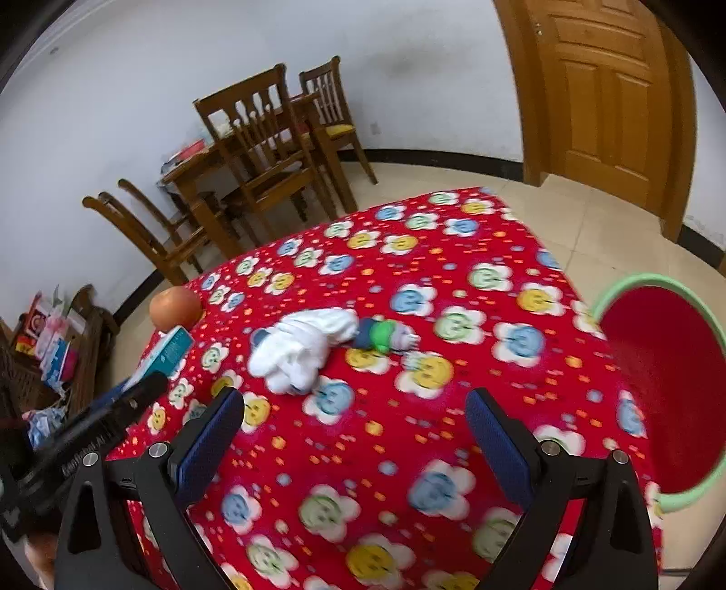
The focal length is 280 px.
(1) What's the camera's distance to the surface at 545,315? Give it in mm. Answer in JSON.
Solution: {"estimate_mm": 183}
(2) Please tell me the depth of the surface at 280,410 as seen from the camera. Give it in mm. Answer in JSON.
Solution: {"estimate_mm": 209}
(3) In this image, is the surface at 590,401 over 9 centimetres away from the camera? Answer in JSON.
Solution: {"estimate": true}
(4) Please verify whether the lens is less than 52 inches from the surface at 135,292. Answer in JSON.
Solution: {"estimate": false}
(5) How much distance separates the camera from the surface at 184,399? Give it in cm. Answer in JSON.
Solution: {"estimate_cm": 25.1}
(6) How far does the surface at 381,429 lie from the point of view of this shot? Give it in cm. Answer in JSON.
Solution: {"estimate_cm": 17.5}
